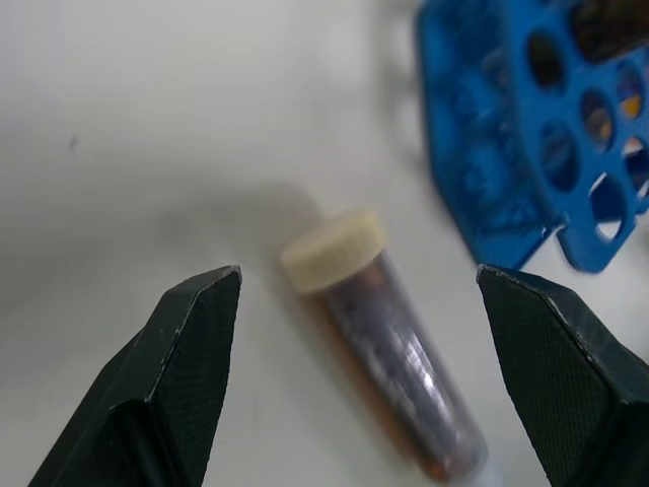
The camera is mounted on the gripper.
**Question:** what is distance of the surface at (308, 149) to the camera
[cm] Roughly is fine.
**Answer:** 15 cm

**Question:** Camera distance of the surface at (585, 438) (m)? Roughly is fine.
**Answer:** 0.06 m

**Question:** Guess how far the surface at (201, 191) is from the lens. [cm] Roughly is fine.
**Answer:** 13 cm

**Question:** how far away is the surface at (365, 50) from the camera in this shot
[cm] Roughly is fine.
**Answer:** 17 cm

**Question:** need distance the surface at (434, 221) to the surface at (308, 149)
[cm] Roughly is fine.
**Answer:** 7 cm

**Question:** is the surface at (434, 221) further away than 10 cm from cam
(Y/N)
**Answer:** Y

